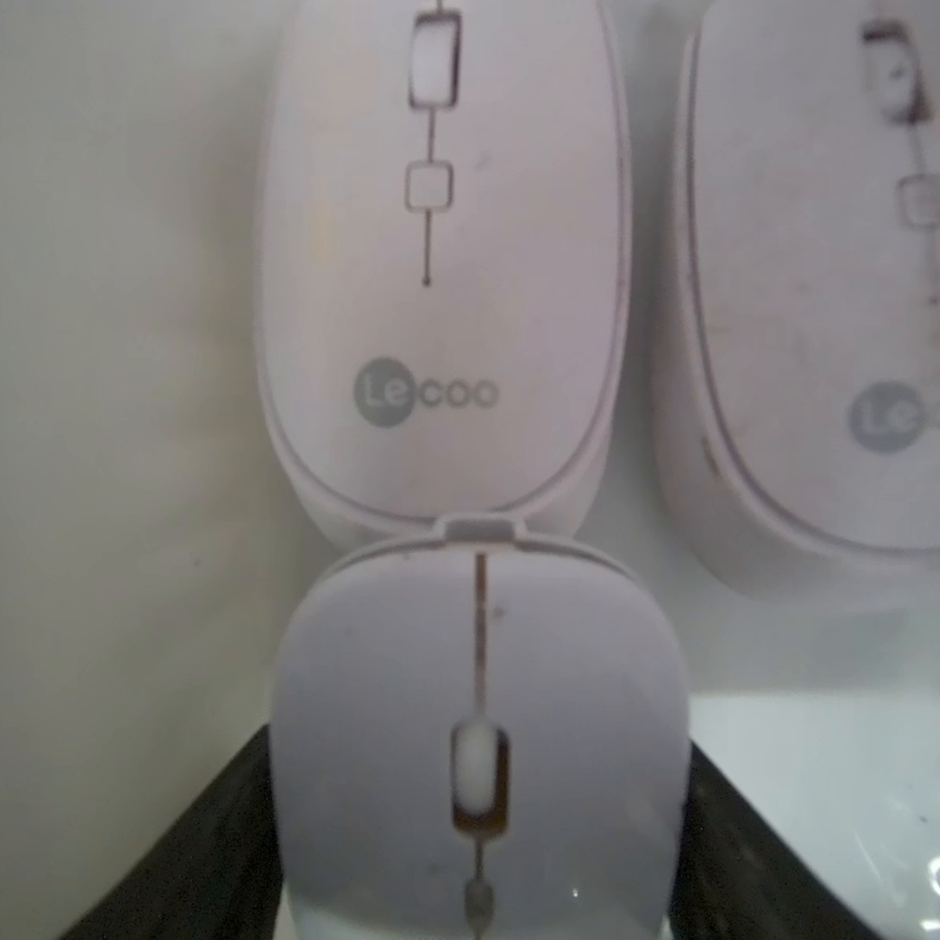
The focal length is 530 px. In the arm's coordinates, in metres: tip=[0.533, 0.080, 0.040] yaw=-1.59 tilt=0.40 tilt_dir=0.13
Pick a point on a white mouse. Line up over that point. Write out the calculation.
White mouse: pixel (479, 734)
Spot straight below the gripper: (475, 762)
Error right in the picture ≈ 0.002 m
Error up in the picture ≈ 0.021 m
Picture right, in the arm's axes = (cos(yaw), sin(yaw)) = (cos(-1.59), sin(-1.59)) = (-0.019, -1.000)
Picture up, in the arm's axes = (-sin(yaw), cos(yaw)) = (1.000, -0.019)
Move = error right * picture right + error up * picture up = 0.002 * (-0.019, -1.000) + 0.021 * (1.000, -0.019) = (0.021, -0.002) m
New position = tip + move = (0.533, 0.080) + (0.021, -0.002) = (0.554, 0.078) m
Length of the move = sqrt(0.021^2 + (-0.002)^2) = 0.021 m
Lined up already (within 0.02 m)? 0.021 >= 0.02, so no
